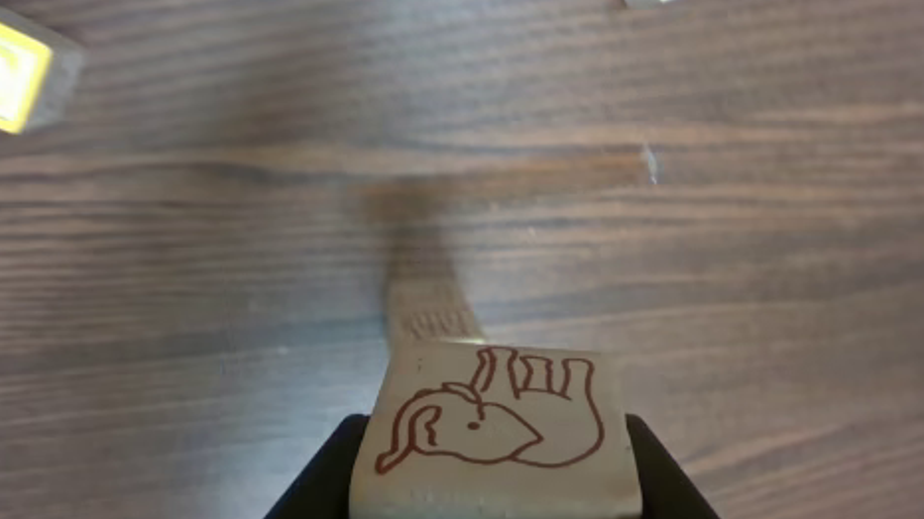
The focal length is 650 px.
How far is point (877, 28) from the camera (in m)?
0.275
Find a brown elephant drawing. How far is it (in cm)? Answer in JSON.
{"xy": [520, 418], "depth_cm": 8.0}
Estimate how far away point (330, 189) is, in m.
0.249
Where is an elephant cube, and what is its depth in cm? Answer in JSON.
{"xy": [494, 480], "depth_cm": 7.2}
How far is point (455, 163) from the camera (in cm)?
25.6
